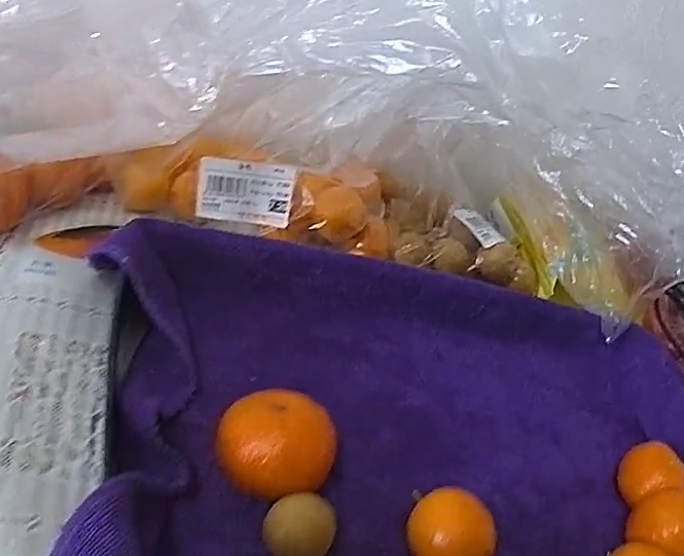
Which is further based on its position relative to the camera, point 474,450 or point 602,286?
point 602,286

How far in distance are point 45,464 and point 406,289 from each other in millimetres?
205

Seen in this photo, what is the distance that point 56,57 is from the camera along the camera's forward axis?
23.5 cm

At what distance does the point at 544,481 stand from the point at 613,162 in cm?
16.5

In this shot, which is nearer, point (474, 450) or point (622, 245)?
point (474, 450)

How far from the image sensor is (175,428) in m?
0.228

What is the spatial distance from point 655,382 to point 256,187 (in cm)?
26.9

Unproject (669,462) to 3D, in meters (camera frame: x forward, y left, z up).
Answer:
(0.285, -0.171, -0.083)

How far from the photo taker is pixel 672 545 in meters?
0.238

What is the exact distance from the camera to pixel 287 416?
21.3 centimetres

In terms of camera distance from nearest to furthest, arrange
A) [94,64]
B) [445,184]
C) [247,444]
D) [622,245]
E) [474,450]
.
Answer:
[247,444], [94,64], [474,450], [622,245], [445,184]

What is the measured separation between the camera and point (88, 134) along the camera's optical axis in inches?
9.37

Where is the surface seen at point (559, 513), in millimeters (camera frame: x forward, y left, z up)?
(268, -104, -103)

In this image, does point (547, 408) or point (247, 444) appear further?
point (547, 408)

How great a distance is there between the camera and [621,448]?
1.086ft

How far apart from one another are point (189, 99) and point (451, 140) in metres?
0.166

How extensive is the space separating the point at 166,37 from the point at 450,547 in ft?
0.738

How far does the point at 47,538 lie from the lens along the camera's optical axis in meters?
0.176

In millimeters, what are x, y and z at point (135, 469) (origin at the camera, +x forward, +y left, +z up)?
(191, 67, -61)

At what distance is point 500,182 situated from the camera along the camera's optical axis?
390 mm

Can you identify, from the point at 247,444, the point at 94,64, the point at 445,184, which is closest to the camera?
the point at 247,444

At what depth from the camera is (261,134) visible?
345 mm

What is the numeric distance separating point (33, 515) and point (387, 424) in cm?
15.5
